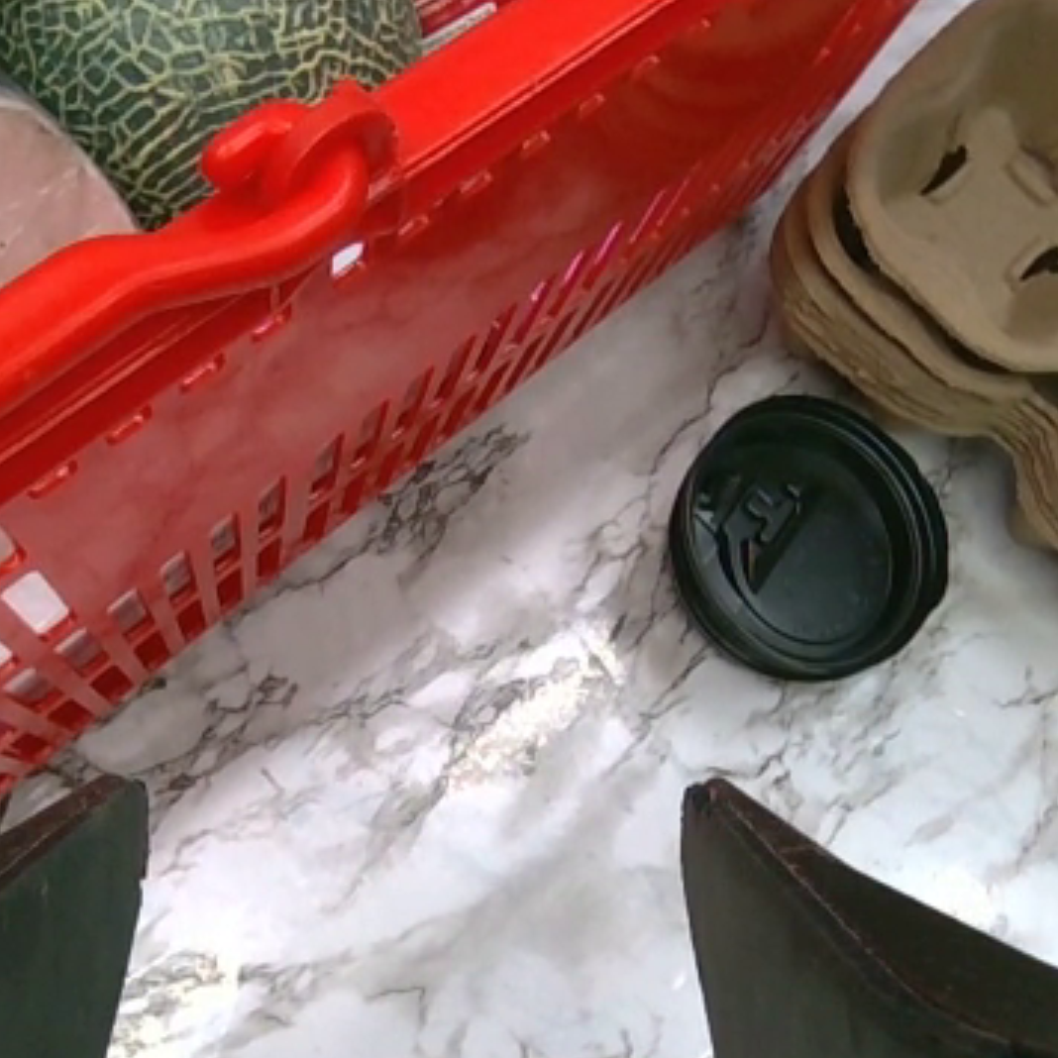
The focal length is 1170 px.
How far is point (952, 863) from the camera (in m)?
0.39
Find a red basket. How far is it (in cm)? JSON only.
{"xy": [46, 414], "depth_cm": 14.4}
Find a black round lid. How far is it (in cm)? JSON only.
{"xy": [803, 524], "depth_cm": 38.7}
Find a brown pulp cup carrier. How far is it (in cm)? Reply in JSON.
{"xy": [1041, 170], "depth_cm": 38.7}
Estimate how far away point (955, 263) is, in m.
0.35
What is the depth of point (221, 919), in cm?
35.6
